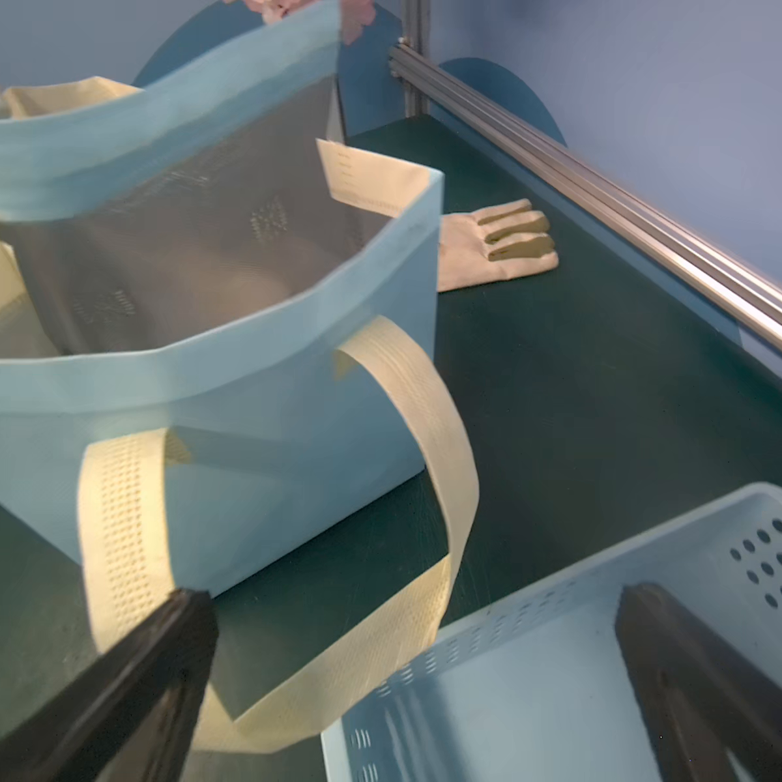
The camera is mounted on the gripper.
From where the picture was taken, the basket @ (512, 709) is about 27.8 centimetres away.
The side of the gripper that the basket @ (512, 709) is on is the right.
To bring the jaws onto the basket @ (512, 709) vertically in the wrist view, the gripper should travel 21.6 centimetres down.
